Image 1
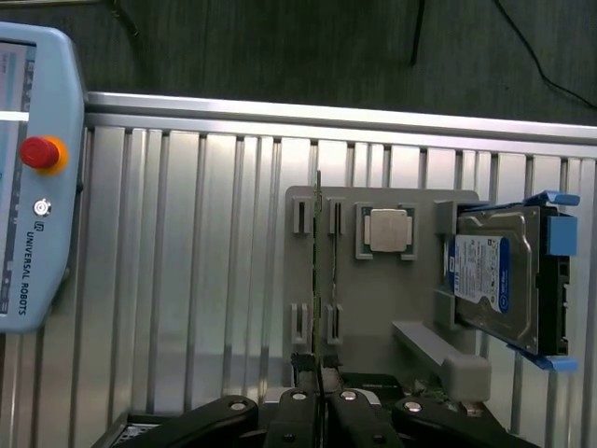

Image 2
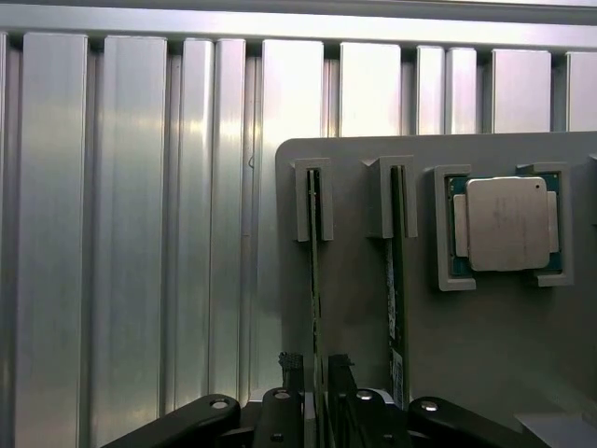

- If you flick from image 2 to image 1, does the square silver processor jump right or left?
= left
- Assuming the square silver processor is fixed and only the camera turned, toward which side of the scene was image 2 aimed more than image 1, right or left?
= left
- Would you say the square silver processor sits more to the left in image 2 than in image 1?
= no
